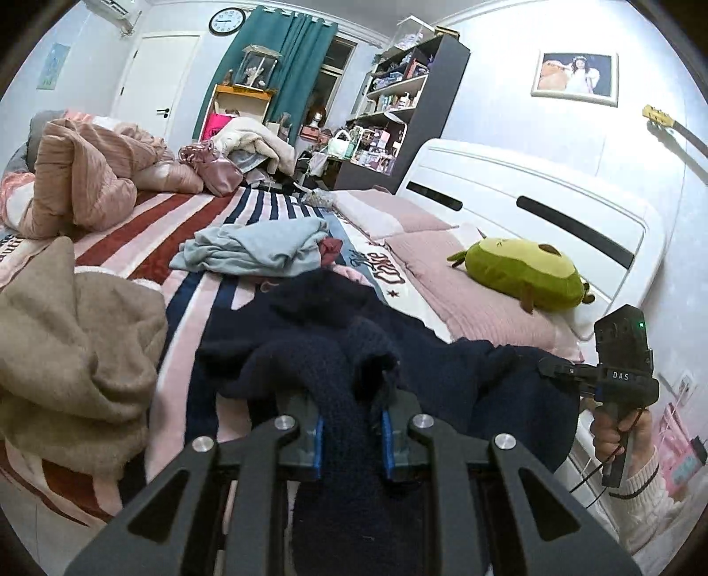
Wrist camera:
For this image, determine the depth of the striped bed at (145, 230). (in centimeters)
51.9
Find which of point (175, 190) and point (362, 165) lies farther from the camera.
point (362, 165)
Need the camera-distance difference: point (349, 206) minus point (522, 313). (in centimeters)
70.2
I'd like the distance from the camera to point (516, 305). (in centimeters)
58.6
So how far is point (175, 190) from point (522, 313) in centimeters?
121.7
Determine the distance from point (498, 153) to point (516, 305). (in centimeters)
84.4
